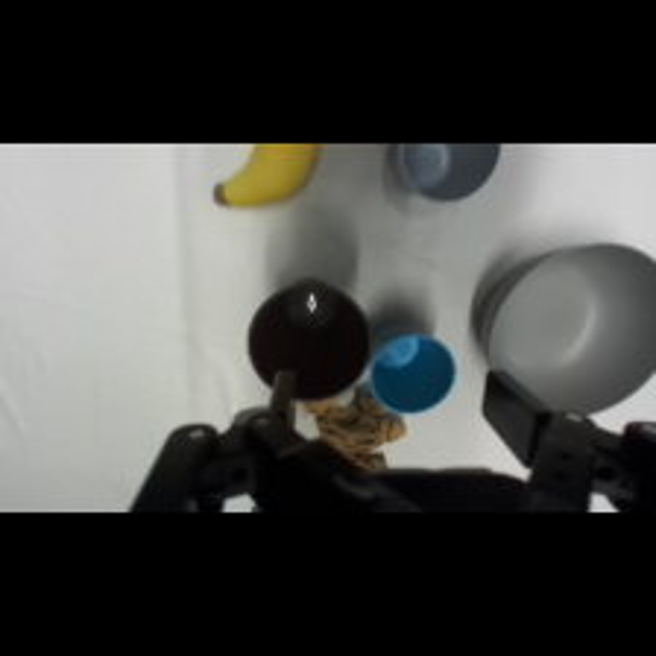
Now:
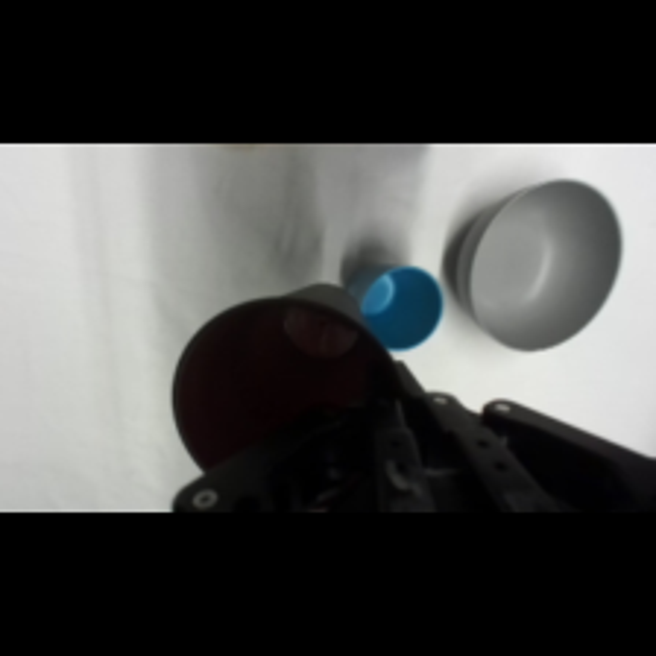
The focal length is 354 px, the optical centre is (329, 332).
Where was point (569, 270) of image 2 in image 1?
[614, 334]
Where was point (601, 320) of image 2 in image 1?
out of view
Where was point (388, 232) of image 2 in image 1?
[411, 290]
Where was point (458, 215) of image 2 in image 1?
[486, 273]
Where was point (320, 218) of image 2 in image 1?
[344, 276]
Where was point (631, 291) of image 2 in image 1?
out of view
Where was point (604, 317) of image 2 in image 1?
out of view
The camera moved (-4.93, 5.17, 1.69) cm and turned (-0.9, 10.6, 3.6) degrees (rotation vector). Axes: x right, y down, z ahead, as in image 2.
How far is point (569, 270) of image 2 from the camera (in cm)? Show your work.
Same point in image 1: (614, 334)
Lens distortion: small
Without the rotation = (614, 334) rotated by (0.9, -10.6, -3.6) degrees = (519, 315)
Disparity in x = 519 - 569 = -50 px
Pixels from centre = 519 - 329 = 190 px
Depth = (focal length * move right - pixels from centre * move ahead) / disparity = (354 * (-4.93) - 190 * 1.69) / (-50) = (-1745.22 - 321.1) / (-50) = -2066.32 / (-50) = 41.3 cm
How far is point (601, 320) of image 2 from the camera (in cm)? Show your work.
Same point in image 1: out of view, so can't triangulate
Depth by eye ≈ 48.3 cm
